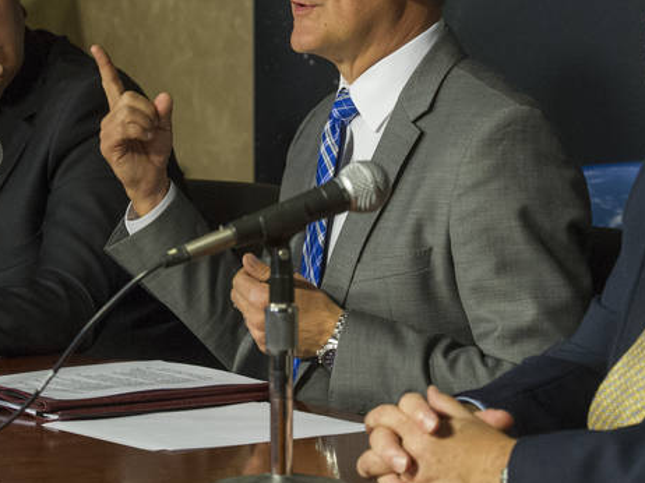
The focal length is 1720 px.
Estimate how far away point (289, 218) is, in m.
1.727
